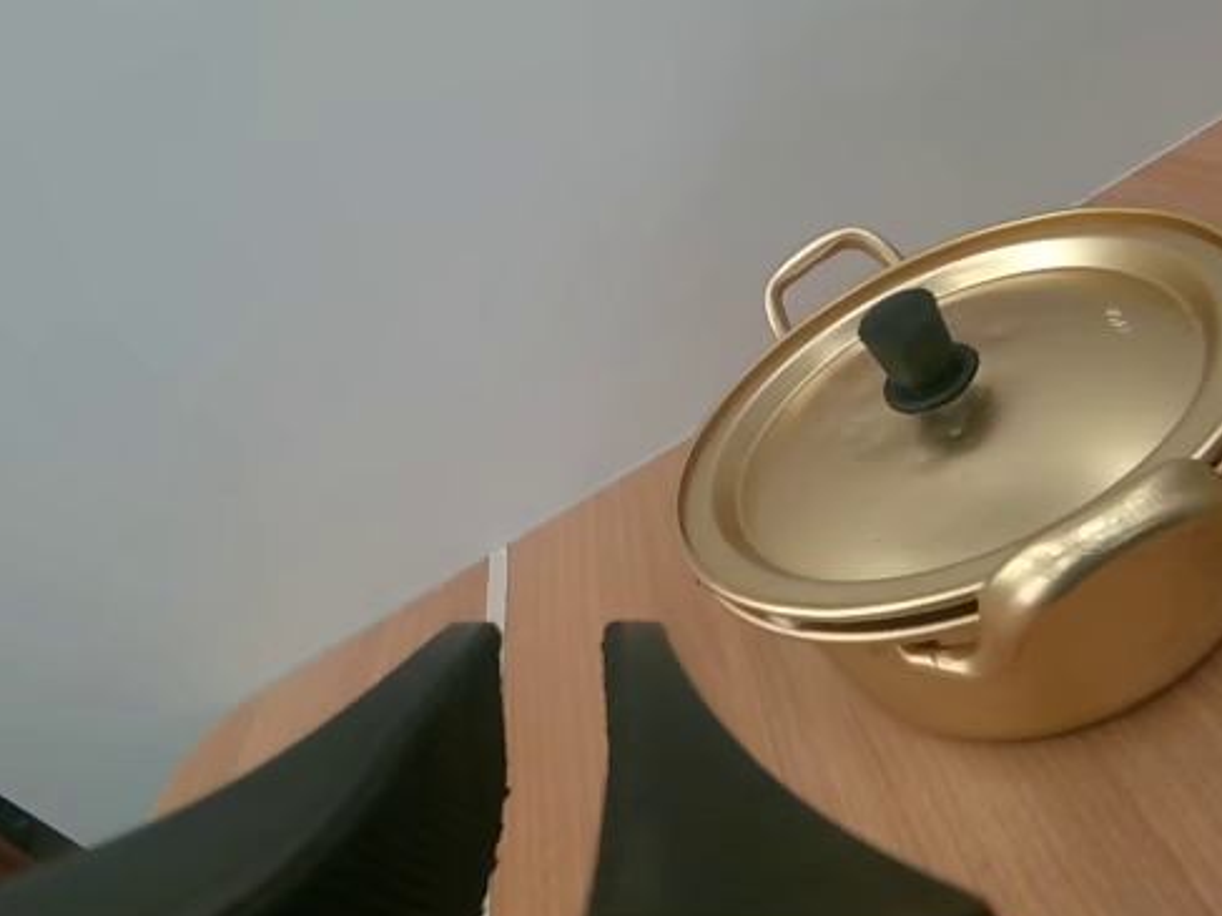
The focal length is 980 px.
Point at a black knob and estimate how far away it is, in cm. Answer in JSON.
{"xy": [919, 352], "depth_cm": 25.8}
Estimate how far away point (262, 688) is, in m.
0.542
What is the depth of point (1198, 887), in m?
0.206
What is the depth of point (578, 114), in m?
0.422
